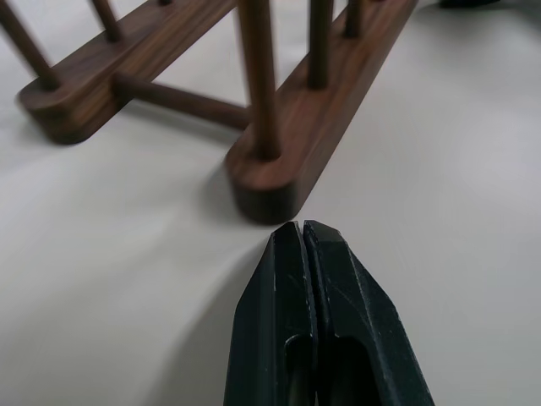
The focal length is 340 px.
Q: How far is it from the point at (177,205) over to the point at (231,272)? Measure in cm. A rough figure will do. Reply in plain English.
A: Taking depth into account, the point at (177,205) and the point at (231,272) are 4 centimetres apart.
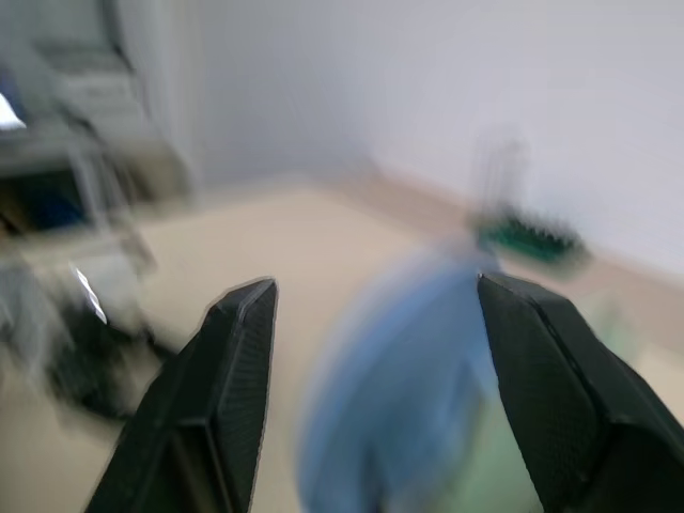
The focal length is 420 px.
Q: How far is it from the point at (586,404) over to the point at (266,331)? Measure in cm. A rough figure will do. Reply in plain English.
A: Taking depth into account, the point at (586,404) and the point at (266,331) are 6 centimetres apart.
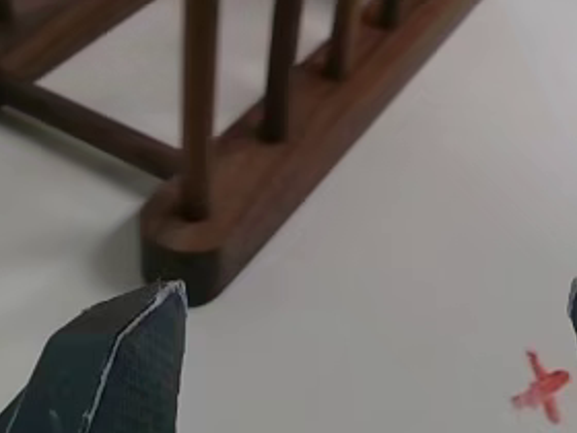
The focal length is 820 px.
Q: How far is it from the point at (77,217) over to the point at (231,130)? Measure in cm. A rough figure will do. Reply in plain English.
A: Taking depth into account, the point at (77,217) and the point at (231,130) are 5 centimetres apart.
